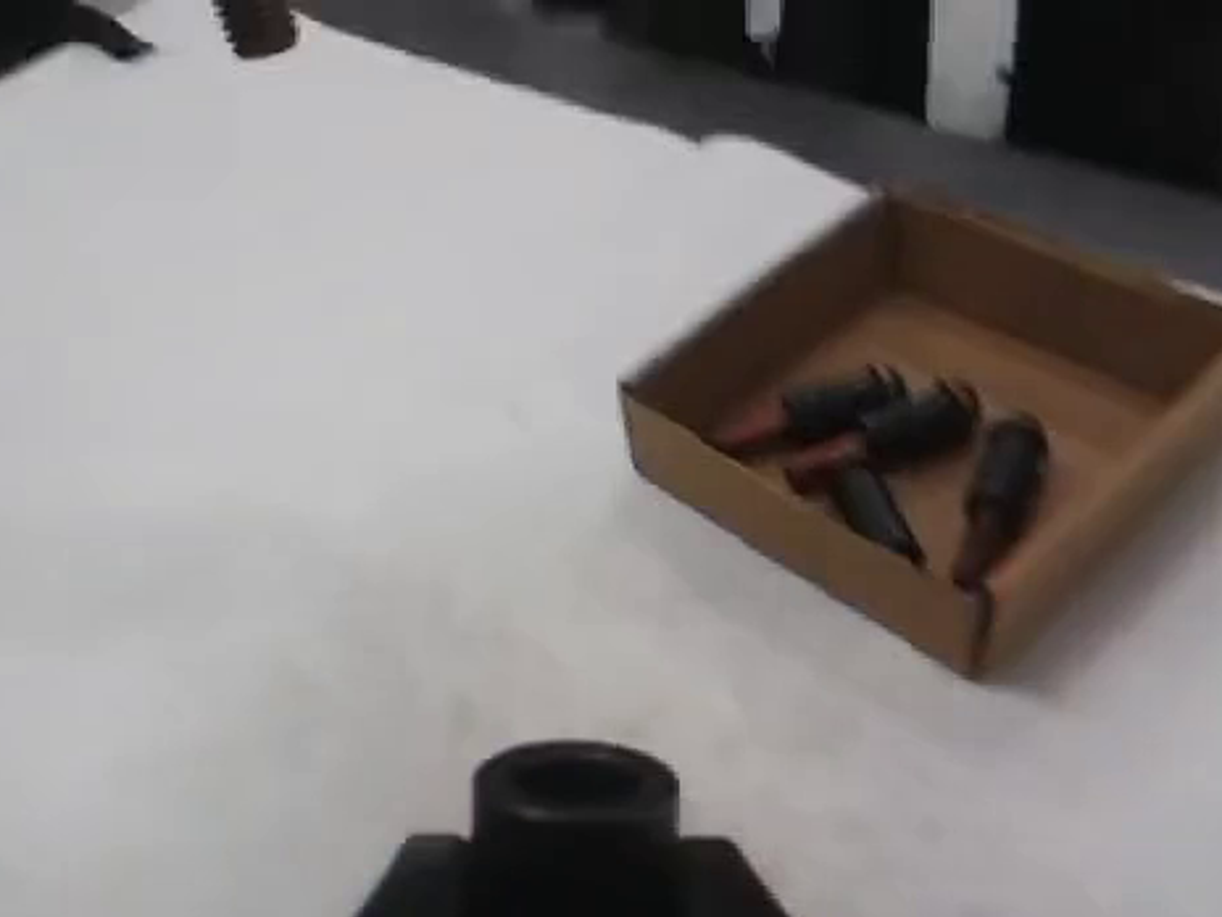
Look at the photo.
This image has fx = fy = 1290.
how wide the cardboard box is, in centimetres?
15.9 cm
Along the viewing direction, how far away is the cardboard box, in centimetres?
41.6 cm
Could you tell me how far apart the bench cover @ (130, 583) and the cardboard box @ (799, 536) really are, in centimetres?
23.7 cm
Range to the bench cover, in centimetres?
46.4 cm
